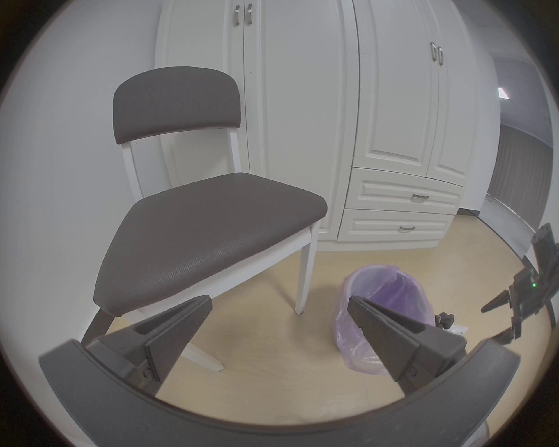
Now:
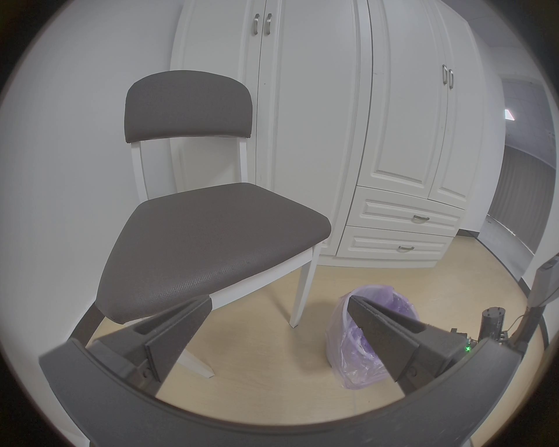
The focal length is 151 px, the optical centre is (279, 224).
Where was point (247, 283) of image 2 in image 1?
[245, 268]
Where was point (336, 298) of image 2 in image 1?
[339, 281]
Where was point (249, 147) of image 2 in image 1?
[240, 137]
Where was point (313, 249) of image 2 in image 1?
[310, 230]
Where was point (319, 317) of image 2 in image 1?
[324, 303]
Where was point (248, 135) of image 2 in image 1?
[238, 125]
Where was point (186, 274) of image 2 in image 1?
[180, 259]
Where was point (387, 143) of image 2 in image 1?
[380, 123]
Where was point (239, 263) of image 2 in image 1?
[234, 244]
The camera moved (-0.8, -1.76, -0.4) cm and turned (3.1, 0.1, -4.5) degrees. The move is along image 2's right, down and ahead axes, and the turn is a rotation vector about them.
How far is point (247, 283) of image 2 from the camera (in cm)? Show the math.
Same point in image 1: (245, 268)
Lens distortion: small
With the camera's turn undone = (245, 268) rotated by (-3.1, -0.1, 4.5) degrees = (240, 274)
Shift in y = 274 - 283 = -9 px, too small to triangulate
Estimated depth ≈ 22.3 cm
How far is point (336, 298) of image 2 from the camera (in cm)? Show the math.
Same point in image 1: (339, 281)
Lens distortion: too large to triangulate
Estimated depth ≈ 60.4 cm
